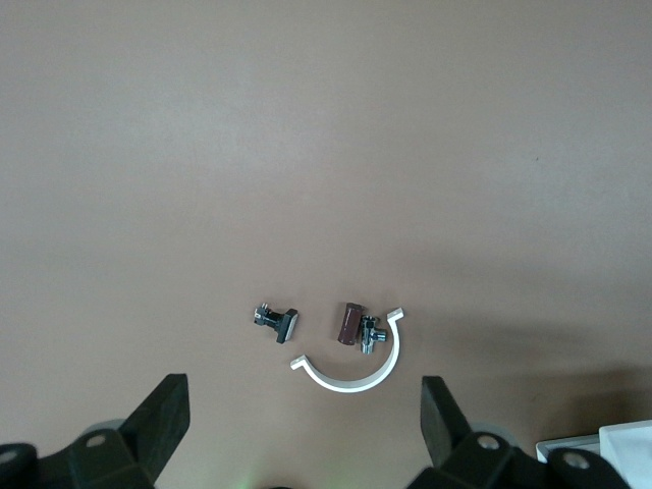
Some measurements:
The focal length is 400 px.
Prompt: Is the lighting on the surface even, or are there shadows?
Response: Soft shadows, darker at lower right

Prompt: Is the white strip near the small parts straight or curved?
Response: The white strip is curved into an arc.

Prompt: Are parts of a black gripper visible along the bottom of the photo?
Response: Yes, on both sides

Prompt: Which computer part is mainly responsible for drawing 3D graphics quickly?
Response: The graphics card (GPU)

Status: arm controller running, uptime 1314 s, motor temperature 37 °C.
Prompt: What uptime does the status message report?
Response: The reported uptime is 1314 s.

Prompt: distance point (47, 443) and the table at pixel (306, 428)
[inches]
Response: 18

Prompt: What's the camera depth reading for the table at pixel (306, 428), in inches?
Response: 26

